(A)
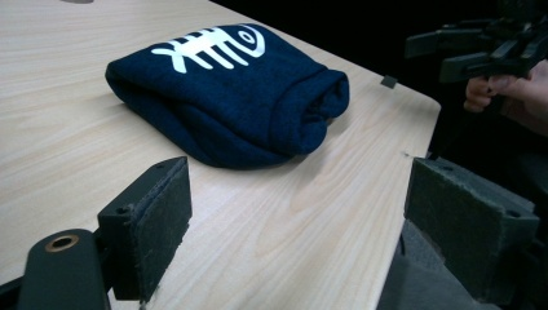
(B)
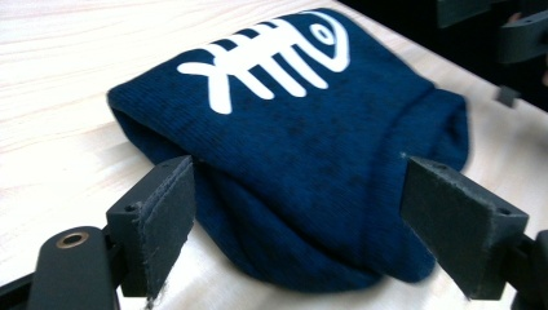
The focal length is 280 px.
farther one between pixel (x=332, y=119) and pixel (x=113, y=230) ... Pixel (x=332, y=119)
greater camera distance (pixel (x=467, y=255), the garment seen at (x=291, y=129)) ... The garment seen at (x=291, y=129)
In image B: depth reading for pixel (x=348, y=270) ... 12 cm
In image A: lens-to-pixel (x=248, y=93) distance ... 23 cm
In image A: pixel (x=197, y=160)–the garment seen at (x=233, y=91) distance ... 6 cm
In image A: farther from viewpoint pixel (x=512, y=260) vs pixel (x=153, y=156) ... Pixel (x=153, y=156)
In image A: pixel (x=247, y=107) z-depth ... 21 cm
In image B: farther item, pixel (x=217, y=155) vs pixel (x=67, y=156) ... Pixel (x=67, y=156)
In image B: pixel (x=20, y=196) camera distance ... 13 cm
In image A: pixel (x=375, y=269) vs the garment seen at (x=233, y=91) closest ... Pixel (x=375, y=269)
